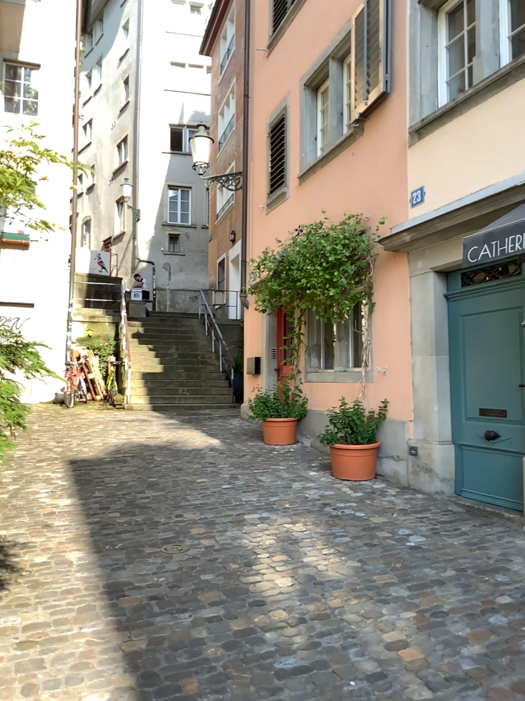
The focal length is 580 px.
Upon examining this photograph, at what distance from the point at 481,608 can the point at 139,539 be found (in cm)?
221

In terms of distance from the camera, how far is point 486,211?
180 inches

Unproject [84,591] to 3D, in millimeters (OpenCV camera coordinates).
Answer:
(-977, 1325, 3172)

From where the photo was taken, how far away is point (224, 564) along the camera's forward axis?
356 cm

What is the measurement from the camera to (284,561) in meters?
3.60

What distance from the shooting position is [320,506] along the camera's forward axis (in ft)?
15.6

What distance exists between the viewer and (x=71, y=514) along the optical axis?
4512 millimetres

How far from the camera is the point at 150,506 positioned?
15.5 ft

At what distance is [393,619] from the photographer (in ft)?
9.43

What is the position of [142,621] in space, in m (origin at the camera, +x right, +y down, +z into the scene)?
(-0.60, 1.34, 2.85)

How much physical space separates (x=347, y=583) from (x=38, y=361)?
7.25 feet

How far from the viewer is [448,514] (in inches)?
180

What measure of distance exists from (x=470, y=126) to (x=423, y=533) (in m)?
3.28

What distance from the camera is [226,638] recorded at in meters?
2.70

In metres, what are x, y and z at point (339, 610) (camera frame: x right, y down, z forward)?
(0.38, 1.33, 2.96)

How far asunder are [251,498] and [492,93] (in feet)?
12.6
